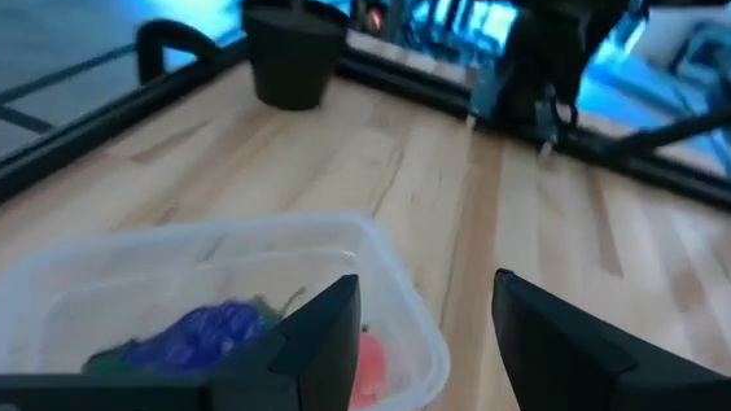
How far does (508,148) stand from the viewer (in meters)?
0.553

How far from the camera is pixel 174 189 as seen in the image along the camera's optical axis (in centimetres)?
36.2

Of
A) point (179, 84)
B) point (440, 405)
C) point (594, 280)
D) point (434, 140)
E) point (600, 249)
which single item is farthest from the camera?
point (434, 140)

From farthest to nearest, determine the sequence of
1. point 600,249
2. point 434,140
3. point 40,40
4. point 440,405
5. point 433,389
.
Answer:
point 40,40 > point 434,140 > point 600,249 > point 440,405 > point 433,389

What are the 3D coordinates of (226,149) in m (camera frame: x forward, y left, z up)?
(0.421, 0.137, 0.055)

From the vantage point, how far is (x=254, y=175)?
401 mm

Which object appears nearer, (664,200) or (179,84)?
(179,84)

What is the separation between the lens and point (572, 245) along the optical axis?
16.48 inches

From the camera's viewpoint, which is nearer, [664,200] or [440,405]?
[440,405]

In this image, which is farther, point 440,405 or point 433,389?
point 440,405

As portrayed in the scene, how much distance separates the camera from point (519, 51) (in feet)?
1.695

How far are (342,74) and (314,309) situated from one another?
56.8 centimetres

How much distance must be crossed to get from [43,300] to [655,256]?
53.9 centimetres

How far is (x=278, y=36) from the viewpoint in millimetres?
435

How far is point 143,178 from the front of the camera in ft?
1.199

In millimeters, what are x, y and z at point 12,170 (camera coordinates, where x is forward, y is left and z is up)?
(319, 259, 25)

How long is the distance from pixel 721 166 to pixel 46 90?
2.345m

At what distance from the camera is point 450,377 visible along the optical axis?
0.279m

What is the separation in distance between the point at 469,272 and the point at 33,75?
232.2 cm

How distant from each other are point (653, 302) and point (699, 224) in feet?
0.688

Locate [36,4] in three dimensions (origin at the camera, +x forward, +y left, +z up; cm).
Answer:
(252.0, 188.6, 115.3)

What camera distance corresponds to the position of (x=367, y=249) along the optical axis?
0.243m

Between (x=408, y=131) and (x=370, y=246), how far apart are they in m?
0.315
